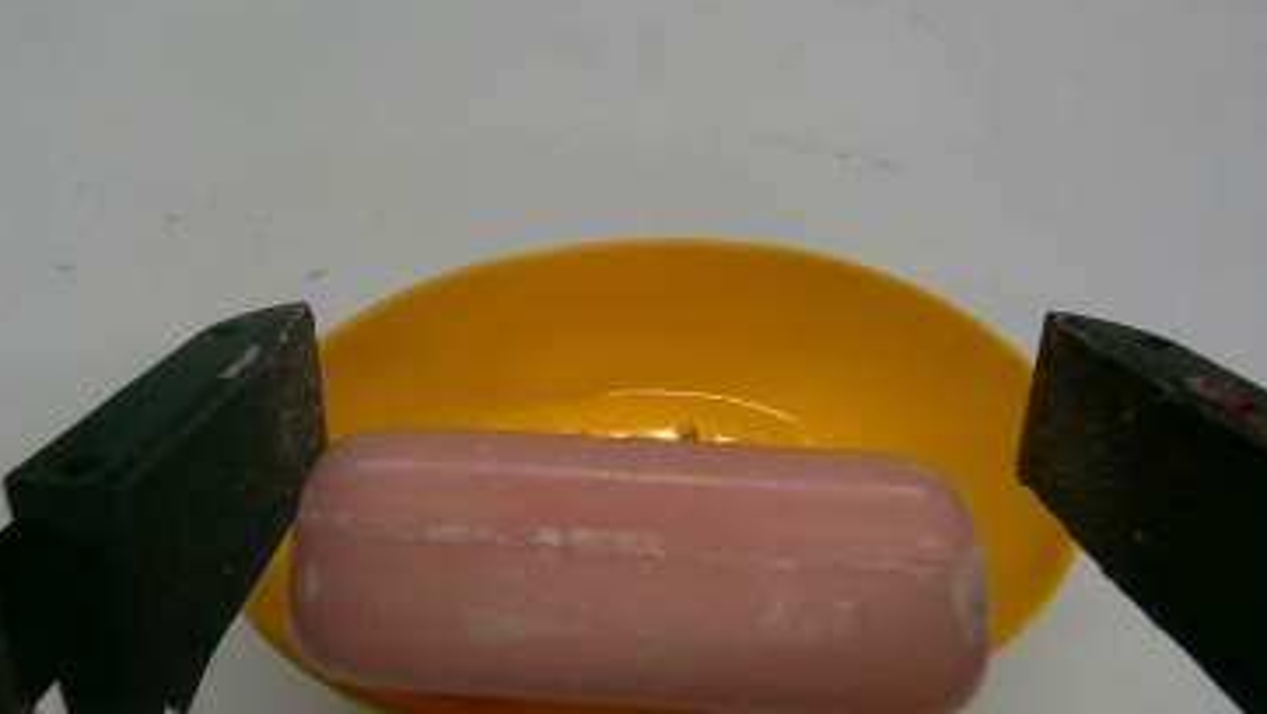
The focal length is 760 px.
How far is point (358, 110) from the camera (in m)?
0.222
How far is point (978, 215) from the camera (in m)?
0.211
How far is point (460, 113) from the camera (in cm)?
22.3
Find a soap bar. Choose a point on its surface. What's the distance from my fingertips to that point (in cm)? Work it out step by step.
Where the fingertips would meet: pixel (660, 345), depth ~ 11.4 cm
Soap bar: pixel (530, 565), depth ~ 7.2 cm
Ahead = object depth - fingertip depth = 7.2 - 11.4 = -4.2 cm
Right of the fingertips ~ -1.6 cm
Down from the fingertips ~ 1.8 cm
Total distance = sqrt(ahead**2 + right**2 + down**2) = sqrt((-4.2)**2 + (-1.6)**2 + 1.8**2) = 4.8 cm
